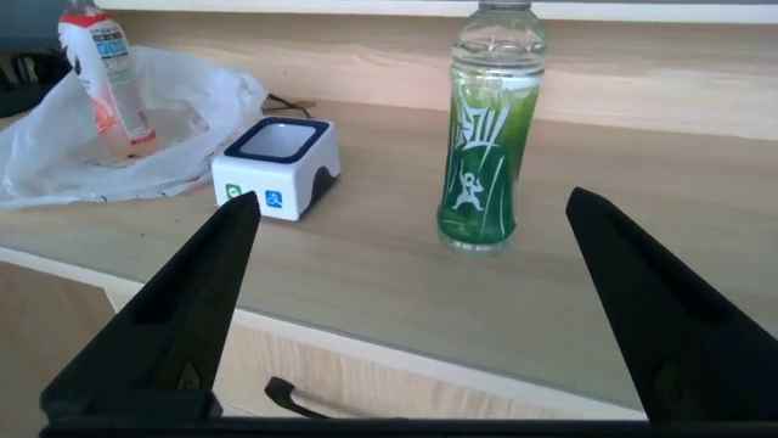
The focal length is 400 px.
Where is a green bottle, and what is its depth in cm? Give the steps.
Pixel: (488, 158)
Edges: (450, 120), (529, 127)
Size in pixels = sqrt((529 - 450)**2 + (127 - 120)**2) = 79 px
True size ~ 5.6 cm
Depth = focal length * true size / size in pixels = 400 * 5.6 / 79 = 28.4 cm
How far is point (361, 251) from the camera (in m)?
0.35
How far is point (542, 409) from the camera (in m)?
0.25
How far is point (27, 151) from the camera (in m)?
0.46
